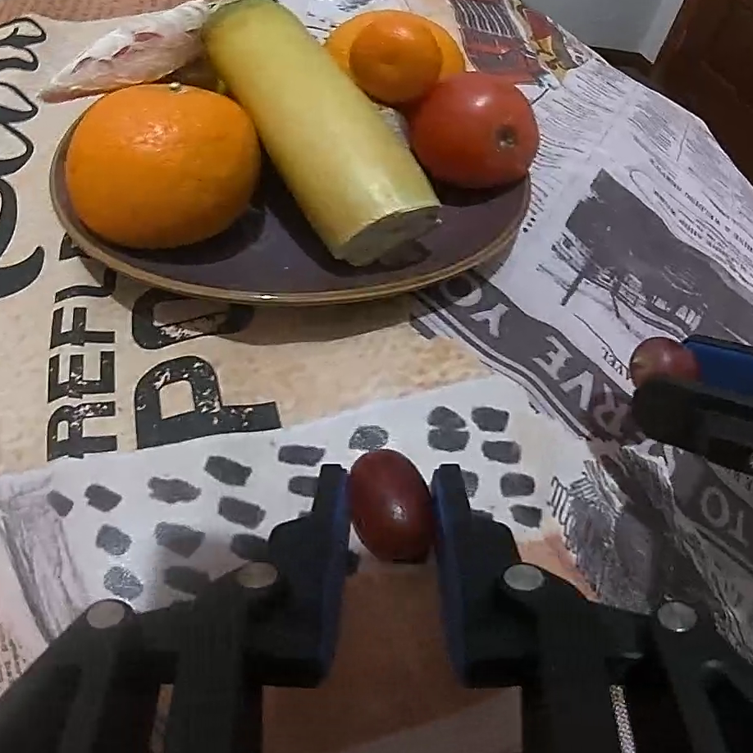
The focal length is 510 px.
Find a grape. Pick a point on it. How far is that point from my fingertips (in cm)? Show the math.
Where the fingertips would meet: pixel (393, 483), depth ~ 13.1 cm
Grape: pixel (390, 517), depth ~ 10.9 cm
Ahead = object depth - fingertip depth = 10.9 - 13.1 = -2.2 cm
Right of the fingertips ~ -0.1 cm
Down from the fingertips ~ 0.2 cm
Total distance = sqrt(ahead**2 + right**2 + down**2) = sqrt((-2.2)**2 + (-0.1)**2 + 0.2**2) = 2.2 cm
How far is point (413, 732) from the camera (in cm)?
9.2
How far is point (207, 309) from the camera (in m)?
0.15
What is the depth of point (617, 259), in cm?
20.2
